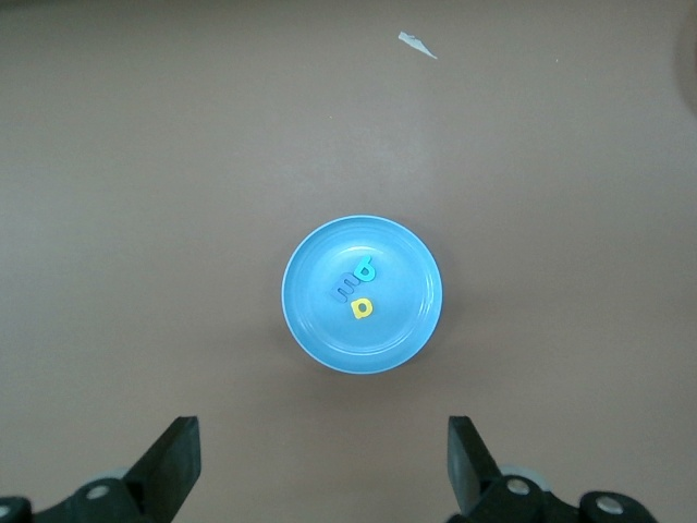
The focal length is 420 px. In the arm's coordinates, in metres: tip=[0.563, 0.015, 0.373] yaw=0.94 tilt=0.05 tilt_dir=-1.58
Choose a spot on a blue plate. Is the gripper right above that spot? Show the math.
Blue plate: at (362, 293)
Spot straight below the gripper: (355, 281)
Error right in the image ≈ 0.008 m
Error up in the image ≈ -0.016 m
Image right, in the arm's axes = (cos(yaw), sin(yaw)) = (cos(0.94), sin(0.94)) = (0.590, 0.808)
Image up, in the arm's axes = (-sin(yaw), cos(yaw)) = (-0.808, 0.590)
Move = error right × image right + error up × image up = 0.008 × (0.590, 0.808) + (-0.016) × (-0.808, 0.590) = (0.018, -0.003) m
New position = tip + move = (0.563, 0.015) + (0.018, -0.003) = (0.581, 0.012) m
Distance to move = √(0.018² + (-0.003)²) = 0.018 m
Lined up (within 0.02 m)? 0.018 < 0.02, so yes
